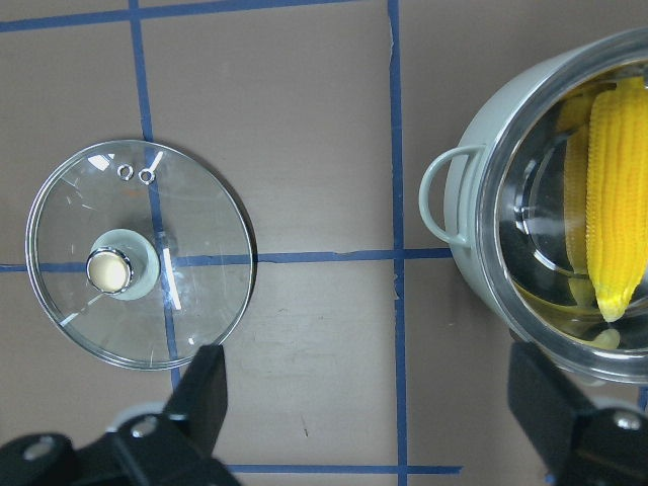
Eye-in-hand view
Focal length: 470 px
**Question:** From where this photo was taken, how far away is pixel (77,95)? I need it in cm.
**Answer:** Approx. 45.4 cm

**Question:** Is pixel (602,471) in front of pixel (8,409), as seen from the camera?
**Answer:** Yes

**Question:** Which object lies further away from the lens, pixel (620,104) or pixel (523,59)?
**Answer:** Pixel (523,59)

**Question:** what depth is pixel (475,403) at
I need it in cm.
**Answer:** Approx. 48.3 cm

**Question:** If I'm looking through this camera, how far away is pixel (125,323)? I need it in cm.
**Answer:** Approx. 49.8 cm

